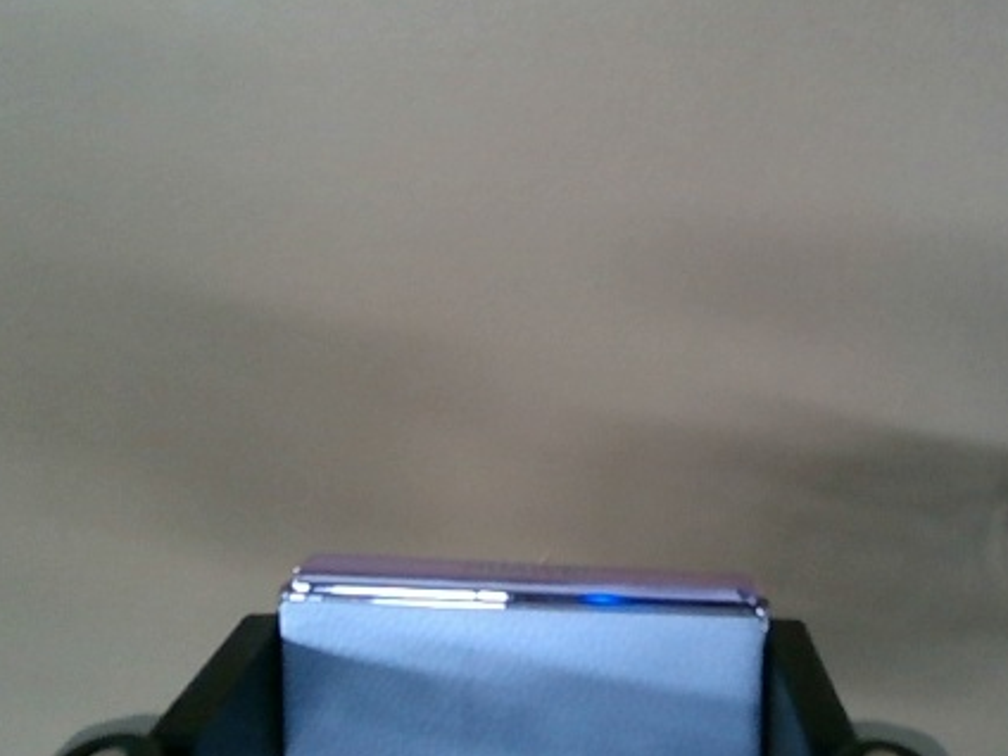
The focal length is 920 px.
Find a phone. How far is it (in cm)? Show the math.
Position in the image: (521, 707)
Opposite edges: (284, 728), (761, 728)
Span in the image = 761 - 284 = 477 px
True span ≈ 7.5 cm
Depth = focal length × true span / span in the image = 920 × 7.5 / 477 = 14.5 cm
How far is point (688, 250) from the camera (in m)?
0.301
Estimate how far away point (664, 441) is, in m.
0.319
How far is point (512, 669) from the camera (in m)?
0.142
